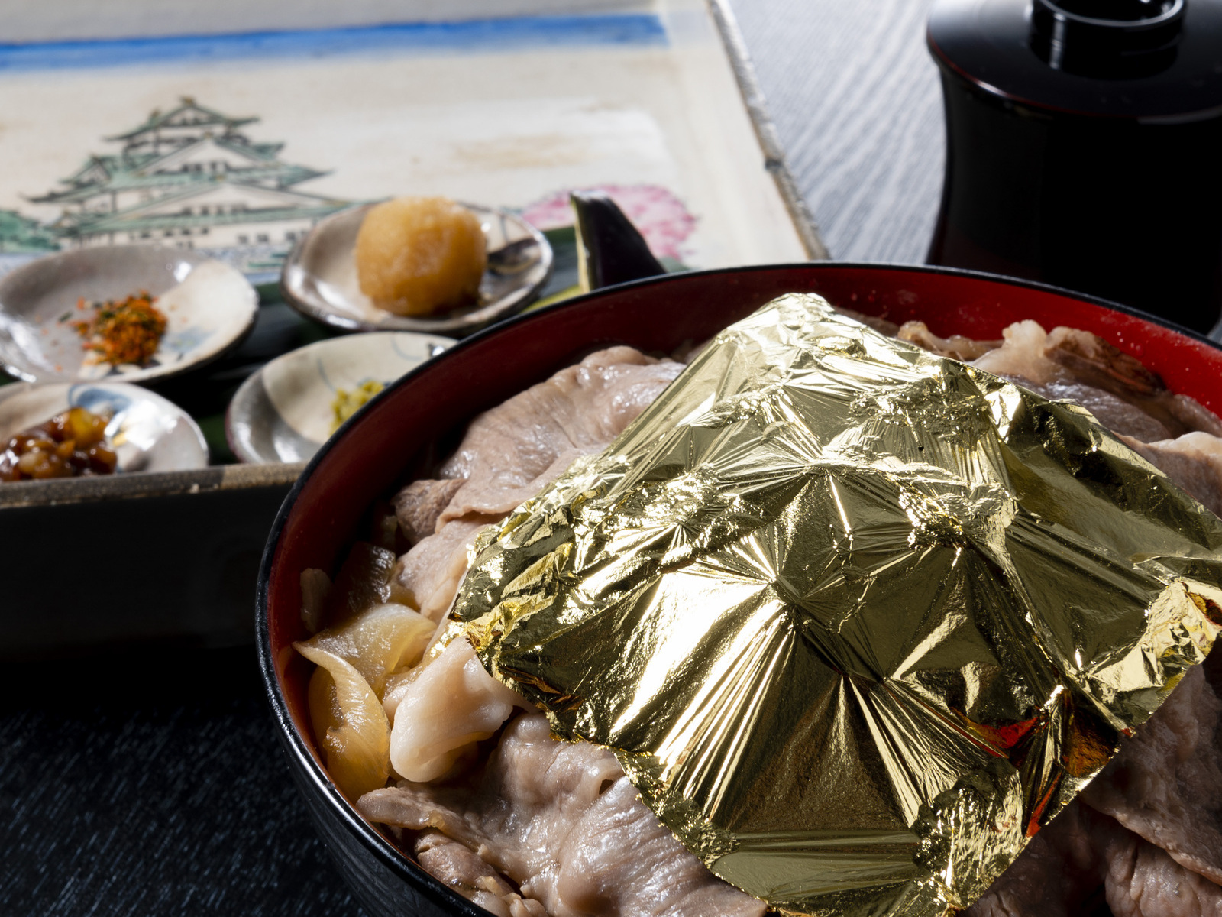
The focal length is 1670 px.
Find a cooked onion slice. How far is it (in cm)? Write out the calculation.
Location: (347, 724)
Endpoints: (318, 647), (370, 790)
Size in pixels = sqrt((370 - 318)^2 + (790 - 647)^2) = 152 px
Physical size: about 2.7 cm
Depth = focal length * physical size / size in pixels = 1670 * 2.7 / 152 = 29.7 cm
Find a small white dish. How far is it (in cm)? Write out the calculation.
Location: (356, 312)
Endpoints: (280, 283), (549, 270)
Size in pixels = sqrt((549 - 280)^2 + (283 - 270)^2) = 269 px
Physical size: about 7.9 cm
Depth = focal length * physical size / size in pixels = 1670 * 7.9 / 269 = 49.0 cm
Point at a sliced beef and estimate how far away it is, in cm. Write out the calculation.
Location: (551, 428)
Endpoints: (439, 521), (669, 360)
Size in pixels = sqrt((669 - 439)^2 + (521 - 360)^2) = 281 px
Physical size: about 5.5 cm
Depth = focal length * physical size / size in pixels = 1670 * 5.5 / 281 = 32.7 cm
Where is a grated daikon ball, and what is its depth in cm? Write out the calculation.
Location: (421, 256)
Endpoints: (356, 256), (486, 254)
Size in pixels = sqrt((486 - 356)^2 + (256 - 254)^2) = 130 px
Physical size: about 3.7 cm
Depth = focal length * physical size / size in pixels = 1670 * 3.7 / 130 = 47.5 cm
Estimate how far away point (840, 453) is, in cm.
28.6
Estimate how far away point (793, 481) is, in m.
0.283
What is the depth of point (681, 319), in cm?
34.5
